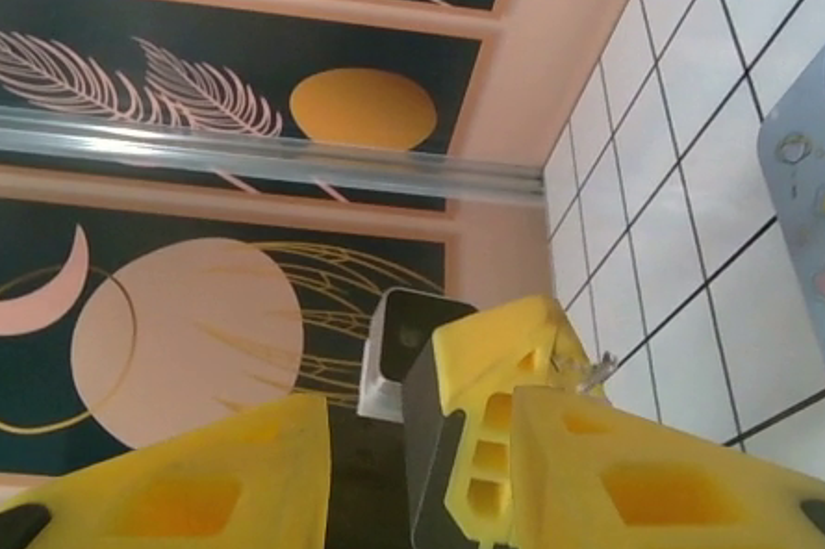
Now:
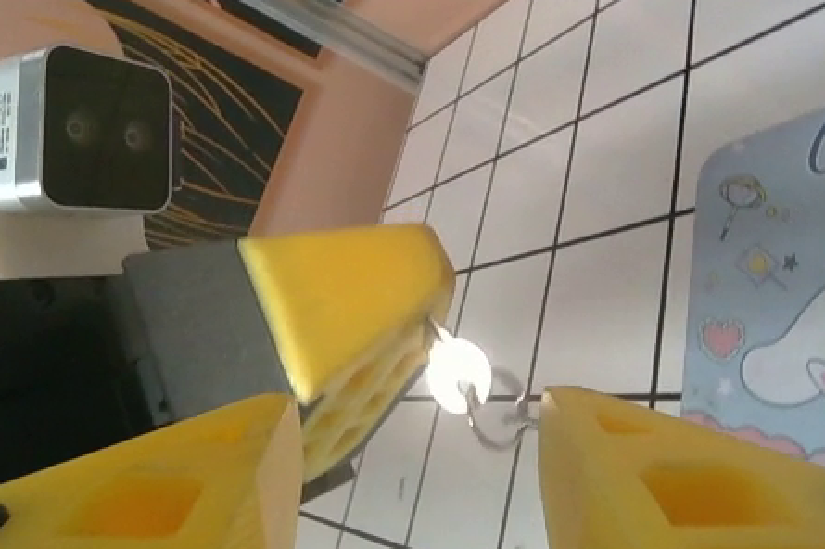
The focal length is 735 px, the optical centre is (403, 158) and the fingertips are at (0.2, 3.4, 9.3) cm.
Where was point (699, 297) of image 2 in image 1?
[799, 255]
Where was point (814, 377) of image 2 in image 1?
out of view
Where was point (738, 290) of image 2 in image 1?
[824, 233]
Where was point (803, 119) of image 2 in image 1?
[811, 66]
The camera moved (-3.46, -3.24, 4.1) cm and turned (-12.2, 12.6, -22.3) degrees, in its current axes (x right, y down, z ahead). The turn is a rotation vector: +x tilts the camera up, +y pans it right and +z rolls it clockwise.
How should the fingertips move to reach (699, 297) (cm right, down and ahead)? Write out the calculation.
Same point in image 1: (799, 255)
Lens distortion: small
Corrected for the turn = (799, 255) rotated by (12.2, -12.6, 22.3) degrees = (577, 199)
Disparity in x = 577 - 699 = -122 px
Pixels from centre = 577 - 403 = 174 px
Depth = (focal length * move right - pixels from centre * move ahead) / disparity = (735 * (-3.46) - 174 * 4.1) / (-122) = (-2543.1 - 713.4) / (-122) = -3256.5 / (-122) = 26.7 cm
Right of the camera = (x - centre x) * depth / focal length = (699 - 403) * 26.7 / 735 = 10.8 cm
Down from the camera = (y - centre y) * depth / focal length = (297 - 158) * 26.7 / 735 = 5.0 cm
From the fingertips = (right, down, depth) - fingertips = (10.8, 5.0, 26.7) - (0.2, 3.4, 9.3) = (10.6, 1.6, 17.4) cm
Is that point where the fingertips would close? no
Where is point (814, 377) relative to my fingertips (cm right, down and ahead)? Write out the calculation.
Same point in image 1: out of view, so can't triangulate
Depth by eye: about 21.6 cm
Right of the camera = (x - centre x) * depth / focal length = (814 - 403) * 21.6 / 735 = 12.1 cm
Down from the camera = (y - centre y) * depth / focal length = (377 - 158) * 21.6 / 735 = 6.4 cm
From the fingertips = (right, down, depth) - fingertips = (12.1, 6.4, 21.6) - (0.2, 3.4, 9.3) = (11.9, 3.0, 12.3) cm
Is that point where the fingertips would close? no
